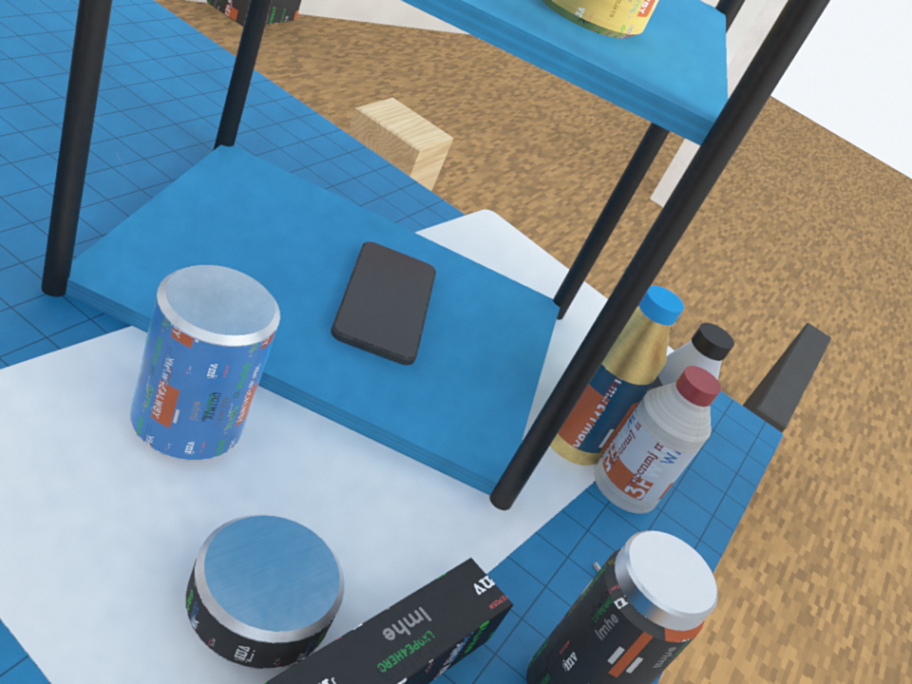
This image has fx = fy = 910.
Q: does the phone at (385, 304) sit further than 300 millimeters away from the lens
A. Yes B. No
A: A
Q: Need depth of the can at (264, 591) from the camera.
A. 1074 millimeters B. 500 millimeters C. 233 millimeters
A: B
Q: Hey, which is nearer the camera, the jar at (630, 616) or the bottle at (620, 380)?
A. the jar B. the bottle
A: A
